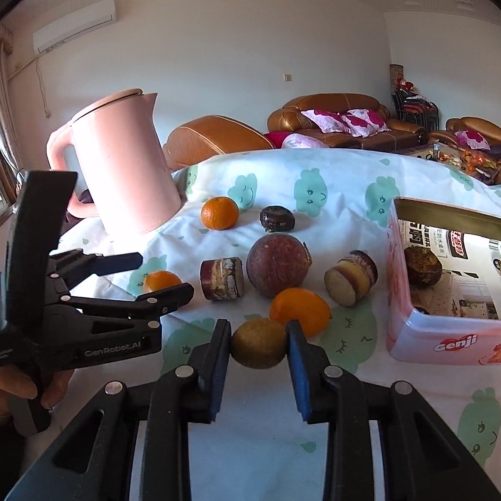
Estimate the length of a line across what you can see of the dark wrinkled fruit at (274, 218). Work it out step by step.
Real span ≈ 3.8 cm
Edges: (259, 219), (294, 218)
Span in pixels = √((294 - 259)² + (219 - 218)²) = 35 px
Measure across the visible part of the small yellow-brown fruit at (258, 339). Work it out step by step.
Real span ≈ 2.5 cm
Edges: (258, 317), (258, 369)
Span in pixels = 369 - 317 = 52 px
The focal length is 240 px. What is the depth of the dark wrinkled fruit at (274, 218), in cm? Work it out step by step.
Depth = focal length · real span / span in pixels = 240 · 3.8 / 35 = 26.1 cm
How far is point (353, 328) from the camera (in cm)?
15.7
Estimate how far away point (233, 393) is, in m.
0.137
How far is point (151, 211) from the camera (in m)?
0.322
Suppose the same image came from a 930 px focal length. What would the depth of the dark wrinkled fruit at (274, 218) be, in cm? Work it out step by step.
Depth = focal length · real span / span in pixels = 930 · 3.8 / 35 = 101.0 cm
